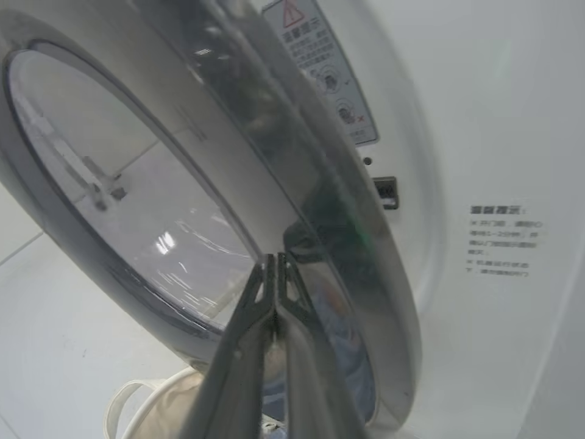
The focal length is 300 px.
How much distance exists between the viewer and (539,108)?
133 millimetres

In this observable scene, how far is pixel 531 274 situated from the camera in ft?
0.560

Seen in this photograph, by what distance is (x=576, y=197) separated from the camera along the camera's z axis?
0.129 m

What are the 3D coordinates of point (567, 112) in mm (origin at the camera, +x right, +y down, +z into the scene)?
(115, -45, 129)

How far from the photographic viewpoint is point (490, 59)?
13.1 cm

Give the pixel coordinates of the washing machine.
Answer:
(497, 182)

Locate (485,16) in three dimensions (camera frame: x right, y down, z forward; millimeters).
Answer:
(77, -81, 125)

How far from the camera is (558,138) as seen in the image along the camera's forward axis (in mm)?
125

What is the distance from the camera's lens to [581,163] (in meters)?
0.125

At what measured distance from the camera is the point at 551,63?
123mm

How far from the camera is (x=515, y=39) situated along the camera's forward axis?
124 mm

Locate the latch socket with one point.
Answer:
(386, 192)
